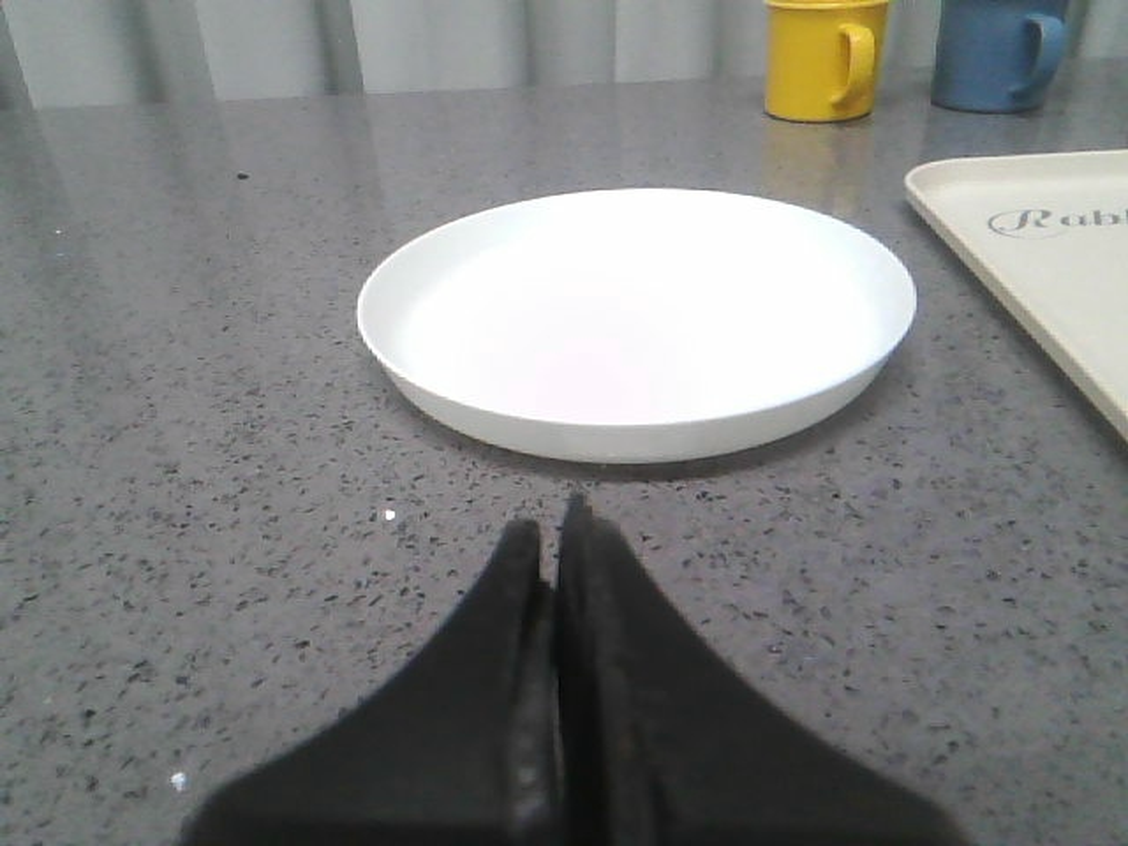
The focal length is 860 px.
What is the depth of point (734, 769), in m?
0.06
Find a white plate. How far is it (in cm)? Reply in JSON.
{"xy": [640, 325], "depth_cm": 30.8}
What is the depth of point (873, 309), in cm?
28.9
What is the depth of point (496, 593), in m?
0.10
